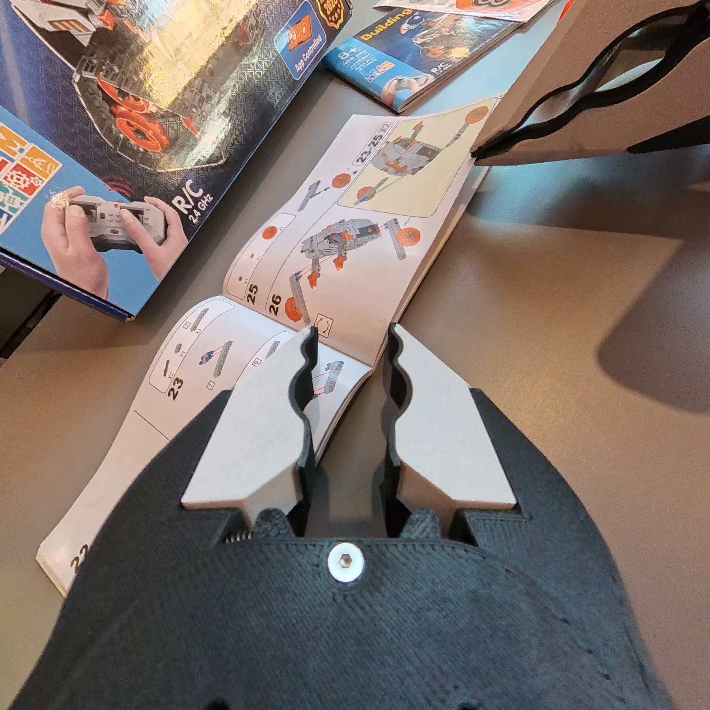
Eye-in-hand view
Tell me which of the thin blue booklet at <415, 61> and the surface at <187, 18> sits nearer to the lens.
surface at <187, 18>
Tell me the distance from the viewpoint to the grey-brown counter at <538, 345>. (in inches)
6
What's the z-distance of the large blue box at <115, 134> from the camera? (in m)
0.17
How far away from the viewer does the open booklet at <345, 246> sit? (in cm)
19
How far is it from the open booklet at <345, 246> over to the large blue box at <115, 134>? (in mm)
145
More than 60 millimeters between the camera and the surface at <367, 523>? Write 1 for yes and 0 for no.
1
